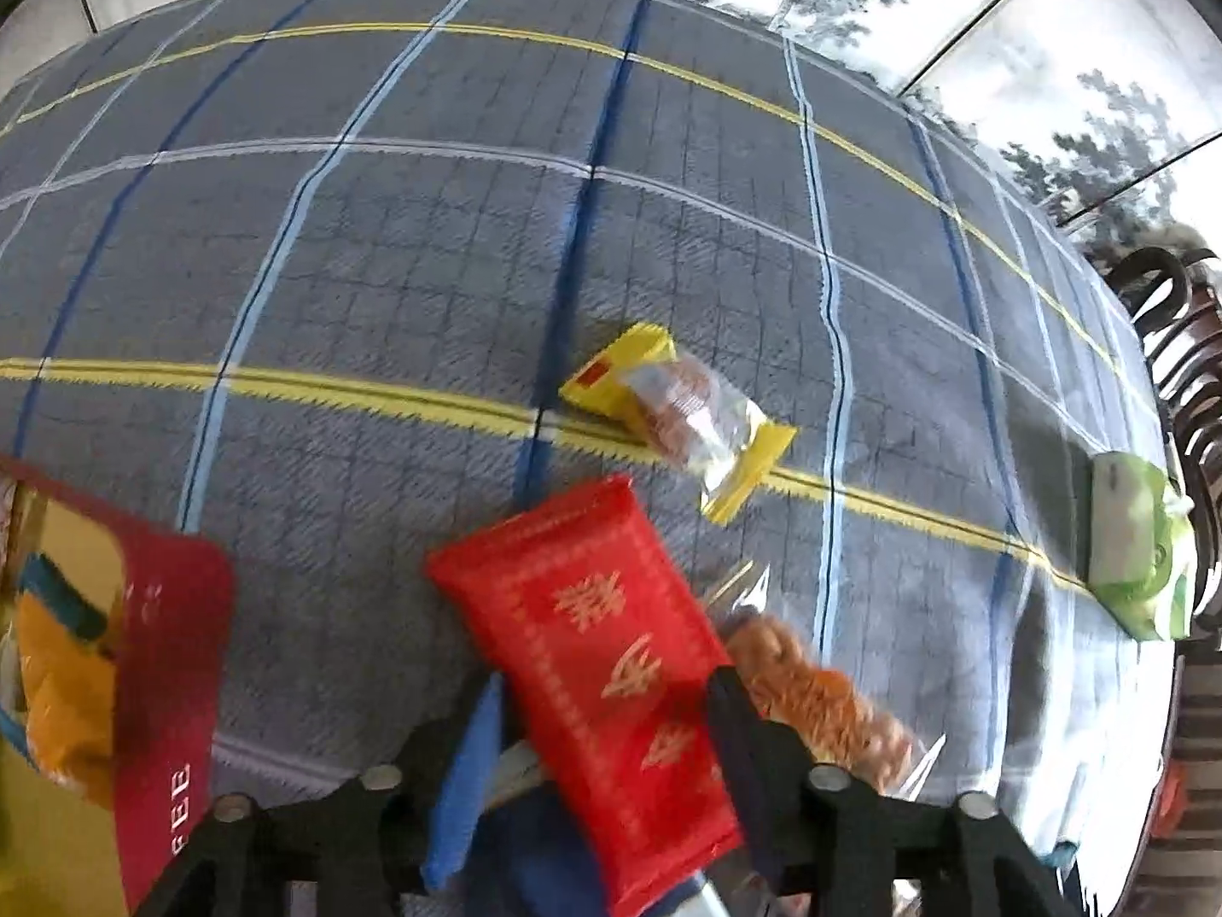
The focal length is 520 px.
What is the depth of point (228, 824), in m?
0.06
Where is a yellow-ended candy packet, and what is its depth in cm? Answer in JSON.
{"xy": [666, 395], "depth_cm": 13.7}
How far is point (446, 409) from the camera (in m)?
0.14
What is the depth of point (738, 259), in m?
0.17
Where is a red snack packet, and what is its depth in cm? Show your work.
Position in the image: (572, 596)
Edges: (530, 739), (718, 639)
Size in the image = sqrt((718 - 530)**2 + (739 - 639)**2) = 213 px
Real size ~ 5.3 cm
Distance = focal length * real size / size in the image = 520 * 5.3 / 213 = 12.9 cm
